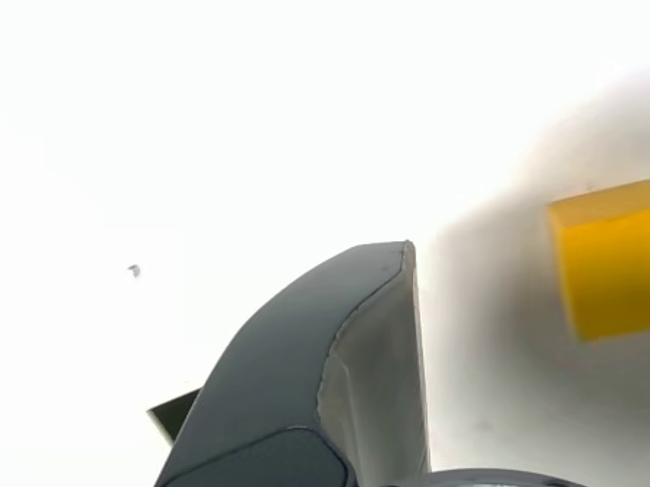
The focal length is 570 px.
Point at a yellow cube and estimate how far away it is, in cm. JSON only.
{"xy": [626, 256], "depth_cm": 17.9}
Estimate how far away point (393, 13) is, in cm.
19.5
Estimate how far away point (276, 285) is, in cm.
23.7
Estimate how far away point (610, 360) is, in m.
0.23
